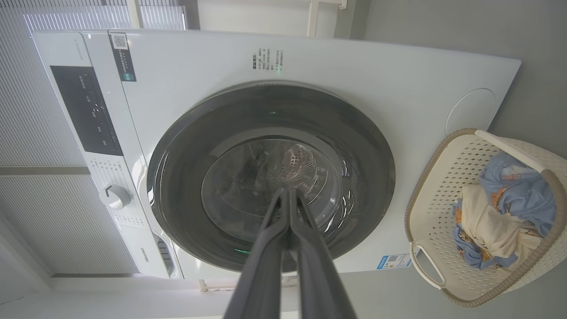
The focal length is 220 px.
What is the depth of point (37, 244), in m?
1.935
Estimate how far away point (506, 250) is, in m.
0.368
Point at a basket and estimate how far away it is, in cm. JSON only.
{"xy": [443, 186], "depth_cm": 48.6}
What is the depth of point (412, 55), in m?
0.351
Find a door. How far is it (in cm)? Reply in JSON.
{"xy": [177, 146], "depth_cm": 35.0}
